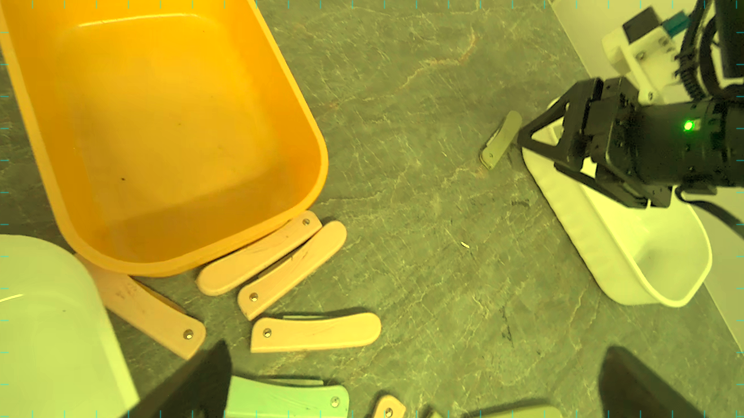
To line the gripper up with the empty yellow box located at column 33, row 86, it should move 242 millimeters to the left and 14 millimeters up.
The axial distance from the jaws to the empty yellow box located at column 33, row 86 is 179 millimeters.
